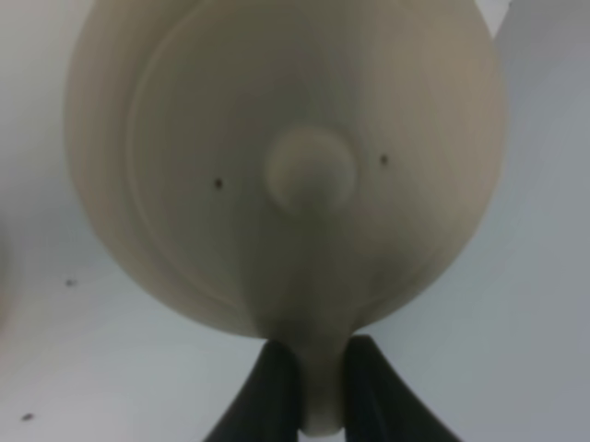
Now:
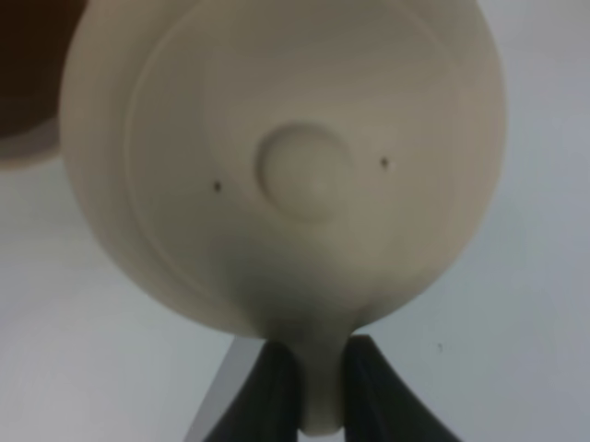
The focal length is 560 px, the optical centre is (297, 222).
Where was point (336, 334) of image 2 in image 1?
on the gripper
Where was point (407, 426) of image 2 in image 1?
on the gripper
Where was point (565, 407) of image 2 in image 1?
out of view
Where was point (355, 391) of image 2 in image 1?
on the gripper
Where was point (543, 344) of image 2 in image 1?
out of view
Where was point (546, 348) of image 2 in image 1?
out of view
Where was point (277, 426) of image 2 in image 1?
on the gripper
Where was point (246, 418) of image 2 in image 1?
on the gripper
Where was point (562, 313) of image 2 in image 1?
out of view
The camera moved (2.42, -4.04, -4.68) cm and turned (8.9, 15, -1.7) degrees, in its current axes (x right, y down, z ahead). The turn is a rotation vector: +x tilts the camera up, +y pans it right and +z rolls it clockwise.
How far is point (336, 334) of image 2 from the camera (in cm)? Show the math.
In image 1: it moves with the camera, so can't triangulate
Estimated depth ≈ 11.9 cm
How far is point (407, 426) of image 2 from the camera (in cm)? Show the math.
In image 1: it moves with the camera, so can't triangulate
Estimated depth ≈ 8.2 cm
